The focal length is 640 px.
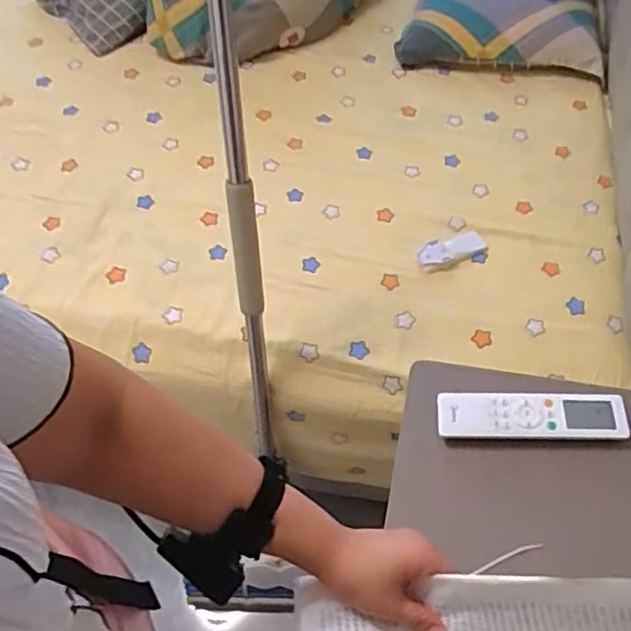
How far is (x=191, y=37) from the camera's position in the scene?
1.266m

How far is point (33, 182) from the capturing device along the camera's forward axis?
118.3 cm

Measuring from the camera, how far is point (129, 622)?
0.624 metres

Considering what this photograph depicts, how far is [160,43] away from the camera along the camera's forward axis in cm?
132.0

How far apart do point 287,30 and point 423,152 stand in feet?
1.231

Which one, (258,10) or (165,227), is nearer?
(165,227)

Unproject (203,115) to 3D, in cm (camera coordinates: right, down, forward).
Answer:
(-20.4, -37.5, 124.0)

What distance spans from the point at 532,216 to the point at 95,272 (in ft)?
2.398

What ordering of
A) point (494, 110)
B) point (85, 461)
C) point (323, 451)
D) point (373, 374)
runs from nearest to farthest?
1. point (85, 461)
2. point (373, 374)
3. point (323, 451)
4. point (494, 110)

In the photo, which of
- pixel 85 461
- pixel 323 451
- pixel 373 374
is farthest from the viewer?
pixel 323 451

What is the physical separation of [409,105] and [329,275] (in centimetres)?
42.7

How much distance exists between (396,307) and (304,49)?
2.031 feet

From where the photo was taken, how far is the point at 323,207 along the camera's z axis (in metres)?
1.113

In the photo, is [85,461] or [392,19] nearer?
[85,461]

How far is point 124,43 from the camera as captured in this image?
134.3 centimetres

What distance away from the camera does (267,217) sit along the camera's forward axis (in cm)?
111.7

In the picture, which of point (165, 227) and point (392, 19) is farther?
point (392, 19)

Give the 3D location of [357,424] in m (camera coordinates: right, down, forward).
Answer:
(0.068, 0.170, 0.987)

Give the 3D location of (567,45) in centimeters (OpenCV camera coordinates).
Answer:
(48.2, -51.7, 118.2)

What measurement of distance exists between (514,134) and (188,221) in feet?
2.017

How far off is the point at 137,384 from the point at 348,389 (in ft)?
1.758

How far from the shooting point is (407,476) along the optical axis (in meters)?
0.751

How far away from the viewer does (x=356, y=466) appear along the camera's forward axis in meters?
1.085
